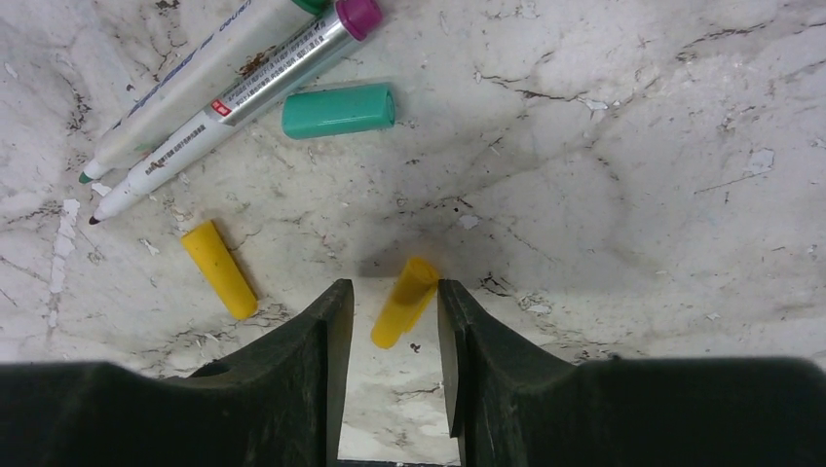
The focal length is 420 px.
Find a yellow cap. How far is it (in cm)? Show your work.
Location: (406, 300)
Edges: (389, 296), (421, 314)
Size in pixels = √((421 − 389)² + (314 − 296)²) = 37 px
Real size ≈ 1.4 cm
Distance from the camera = focal length × real size ÷ size in pixels = 420 × 1.4 ÷ 37 = 15.9 cm
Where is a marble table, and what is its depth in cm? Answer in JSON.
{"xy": [633, 146], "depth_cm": 11.8}
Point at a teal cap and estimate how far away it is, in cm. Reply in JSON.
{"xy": [338, 110], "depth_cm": 11.6}
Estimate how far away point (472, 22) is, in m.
0.11
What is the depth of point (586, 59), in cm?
10.8
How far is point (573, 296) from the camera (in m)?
0.15
